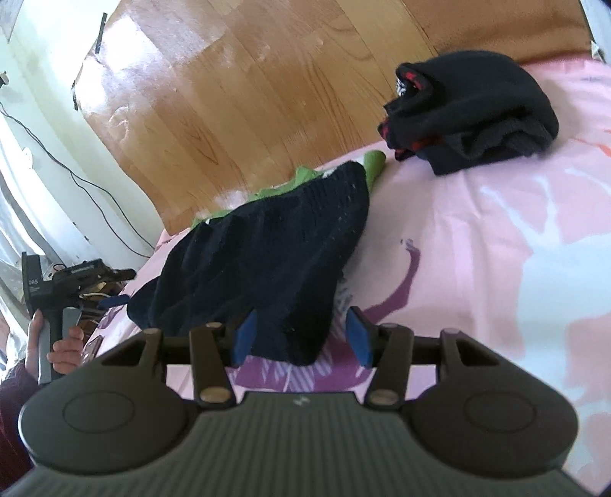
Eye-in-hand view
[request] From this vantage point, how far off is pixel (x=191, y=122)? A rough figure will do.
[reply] 52cm.
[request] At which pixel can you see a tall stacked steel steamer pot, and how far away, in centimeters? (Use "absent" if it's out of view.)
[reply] absent
